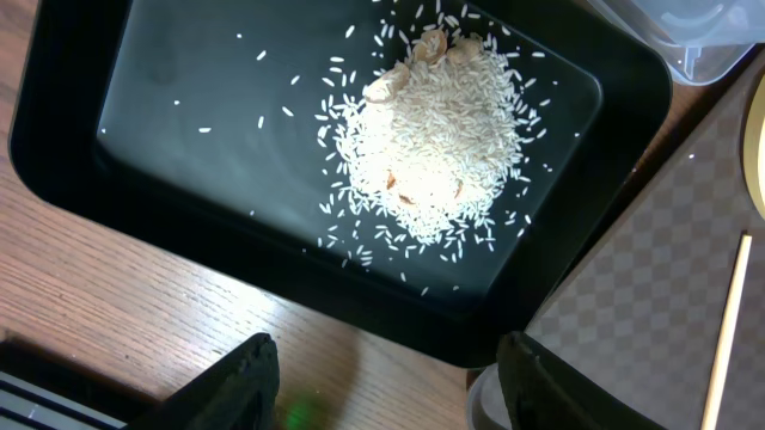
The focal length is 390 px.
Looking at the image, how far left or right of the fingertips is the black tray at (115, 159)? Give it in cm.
15.2 cm to the left

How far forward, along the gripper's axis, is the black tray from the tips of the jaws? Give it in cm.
approx. 13.7 cm

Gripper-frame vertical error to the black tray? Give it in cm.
0.5 cm up

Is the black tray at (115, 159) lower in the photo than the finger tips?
no

